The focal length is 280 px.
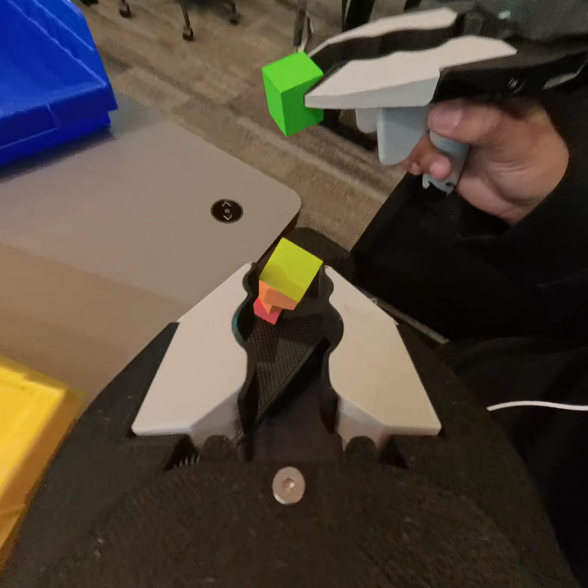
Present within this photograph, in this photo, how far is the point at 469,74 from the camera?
0.13m

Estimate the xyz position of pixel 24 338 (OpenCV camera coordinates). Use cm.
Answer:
(-21.2, 3.5, 21.7)

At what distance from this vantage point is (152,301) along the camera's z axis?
24.8 cm

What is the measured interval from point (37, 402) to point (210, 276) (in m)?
0.15

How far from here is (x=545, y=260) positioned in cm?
23.0

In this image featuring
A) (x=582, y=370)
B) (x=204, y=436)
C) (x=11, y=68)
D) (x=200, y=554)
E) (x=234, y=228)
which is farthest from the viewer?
(x=11, y=68)

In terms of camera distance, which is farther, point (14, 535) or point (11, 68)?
point (11, 68)

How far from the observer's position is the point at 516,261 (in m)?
0.24

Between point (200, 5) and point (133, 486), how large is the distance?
2720mm

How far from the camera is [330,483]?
5.0cm

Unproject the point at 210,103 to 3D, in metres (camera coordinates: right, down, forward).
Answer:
(-0.429, -0.968, 1.424)

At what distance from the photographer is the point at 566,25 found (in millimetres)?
137

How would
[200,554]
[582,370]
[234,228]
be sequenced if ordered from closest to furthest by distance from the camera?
[200,554] → [582,370] → [234,228]

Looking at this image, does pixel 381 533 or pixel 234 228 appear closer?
pixel 381 533

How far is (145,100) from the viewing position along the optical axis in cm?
134.4

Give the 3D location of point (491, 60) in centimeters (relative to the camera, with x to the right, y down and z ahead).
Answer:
(9.3, -11.0, 13.3)

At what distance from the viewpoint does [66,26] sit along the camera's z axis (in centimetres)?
27.5

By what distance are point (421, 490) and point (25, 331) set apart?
29.1 cm

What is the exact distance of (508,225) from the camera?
243 mm

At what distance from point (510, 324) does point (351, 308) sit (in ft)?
1.11

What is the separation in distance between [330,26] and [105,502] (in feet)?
9.35

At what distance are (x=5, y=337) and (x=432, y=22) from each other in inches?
14.20

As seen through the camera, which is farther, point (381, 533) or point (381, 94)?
point (381, 94)
